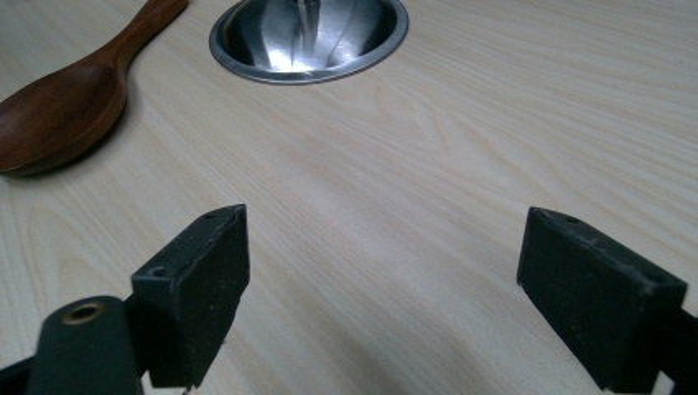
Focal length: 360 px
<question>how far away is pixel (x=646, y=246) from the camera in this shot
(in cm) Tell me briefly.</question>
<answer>14.6 cm from the camera.</answer>
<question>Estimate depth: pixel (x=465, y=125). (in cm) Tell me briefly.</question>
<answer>19.6 cm.</answer>
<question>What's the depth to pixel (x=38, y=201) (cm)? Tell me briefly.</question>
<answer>That's 18.3 cm.</answer>
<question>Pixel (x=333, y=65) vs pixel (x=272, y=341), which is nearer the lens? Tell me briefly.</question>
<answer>Pixel (x=272, y=341).</answer>
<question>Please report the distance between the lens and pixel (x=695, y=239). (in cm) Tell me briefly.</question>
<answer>14.7 cm.</answer>
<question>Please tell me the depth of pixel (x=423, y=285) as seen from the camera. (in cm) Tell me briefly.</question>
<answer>Looks like 14.2 cm.</answer>
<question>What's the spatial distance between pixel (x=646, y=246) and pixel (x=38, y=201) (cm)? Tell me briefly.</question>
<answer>approx 28.6 cm</answer>
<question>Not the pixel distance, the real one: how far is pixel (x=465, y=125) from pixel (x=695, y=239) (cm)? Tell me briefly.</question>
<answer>My estimate is 10.9 cm.</answer>
